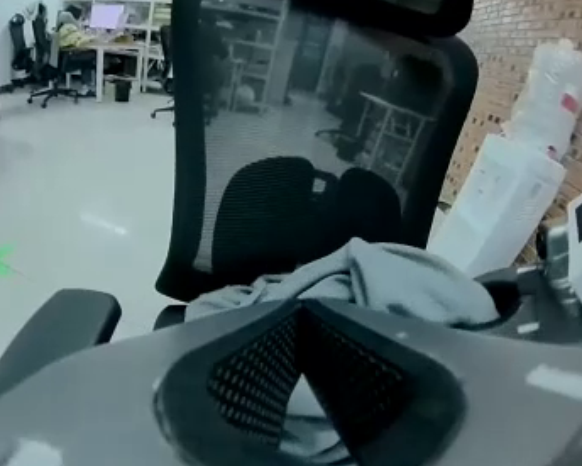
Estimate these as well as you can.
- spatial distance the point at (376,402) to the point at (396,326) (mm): 26
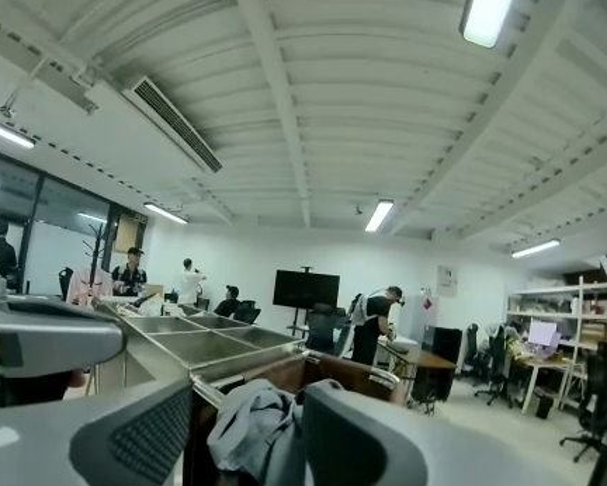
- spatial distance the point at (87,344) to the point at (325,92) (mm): 2573
